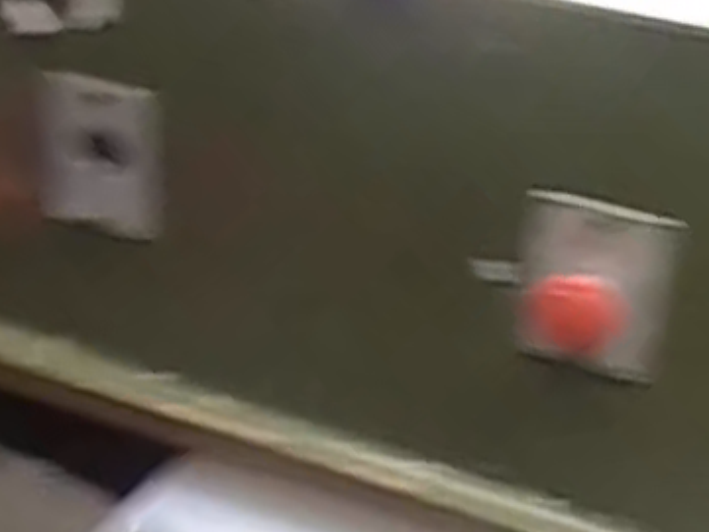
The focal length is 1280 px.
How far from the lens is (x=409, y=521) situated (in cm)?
68.9

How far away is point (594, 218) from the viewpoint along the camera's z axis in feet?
1.954

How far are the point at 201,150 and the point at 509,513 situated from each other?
0.839ft

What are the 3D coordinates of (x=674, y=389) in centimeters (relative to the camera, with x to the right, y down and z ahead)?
(16.4, 6.3, 65.3)

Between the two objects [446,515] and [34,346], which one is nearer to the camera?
[446,515]

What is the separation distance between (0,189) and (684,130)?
0.419 meters

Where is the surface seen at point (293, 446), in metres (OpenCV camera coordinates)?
(-0.034, 0.101, 0.726)

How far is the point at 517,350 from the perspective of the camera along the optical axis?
2.128 feet

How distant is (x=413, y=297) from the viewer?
2.198 feet

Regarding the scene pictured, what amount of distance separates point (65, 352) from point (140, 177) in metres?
0.136

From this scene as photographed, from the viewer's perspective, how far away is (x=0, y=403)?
0.815m

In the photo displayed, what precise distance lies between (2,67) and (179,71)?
0.122 meters

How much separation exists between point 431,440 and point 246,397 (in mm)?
116

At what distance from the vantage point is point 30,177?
0.769 meters

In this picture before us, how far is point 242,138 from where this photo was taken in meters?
0.682

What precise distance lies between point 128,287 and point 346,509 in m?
0.190

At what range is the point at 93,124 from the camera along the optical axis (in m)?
0.690

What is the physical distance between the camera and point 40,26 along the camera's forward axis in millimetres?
693

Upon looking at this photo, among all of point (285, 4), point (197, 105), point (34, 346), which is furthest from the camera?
point (34, 346)

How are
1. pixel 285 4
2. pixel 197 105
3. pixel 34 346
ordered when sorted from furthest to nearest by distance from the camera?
1. pixel 34 346
2. pixel 197 105
3. pixel 285 4

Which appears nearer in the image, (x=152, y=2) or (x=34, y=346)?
(x=152, y=2)

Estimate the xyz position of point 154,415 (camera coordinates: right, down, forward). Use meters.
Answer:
(-0.117, 0.087, 0.758)
